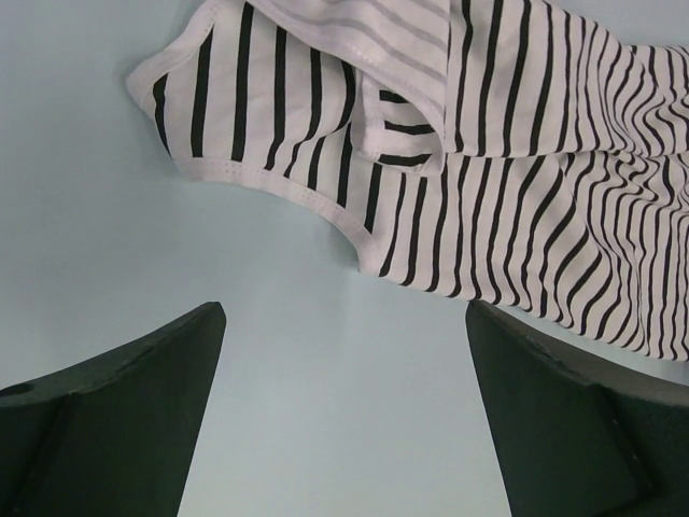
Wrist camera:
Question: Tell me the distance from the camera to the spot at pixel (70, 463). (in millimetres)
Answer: 70 millimeters

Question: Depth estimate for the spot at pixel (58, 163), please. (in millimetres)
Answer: 190 millimeters

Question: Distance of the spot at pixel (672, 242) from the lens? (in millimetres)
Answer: 386 millimeters

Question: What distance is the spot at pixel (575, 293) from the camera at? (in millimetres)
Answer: 323 millimeters

